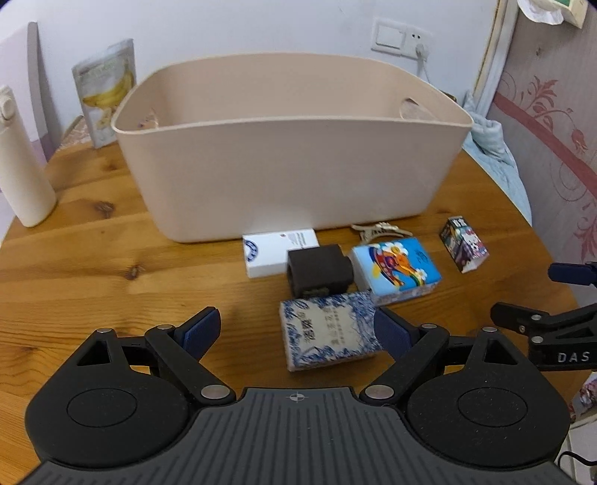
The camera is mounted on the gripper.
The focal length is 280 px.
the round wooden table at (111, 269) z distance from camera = 8.2 inches.
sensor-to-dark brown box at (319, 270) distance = 7.5 inches.
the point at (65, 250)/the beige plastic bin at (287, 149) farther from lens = The point at (65, 250).
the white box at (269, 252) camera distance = 8.5 inches.
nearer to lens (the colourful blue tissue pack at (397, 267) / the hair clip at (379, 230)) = The colourful blue tissue pack.
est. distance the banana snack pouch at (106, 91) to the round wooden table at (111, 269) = 11.3 inches.
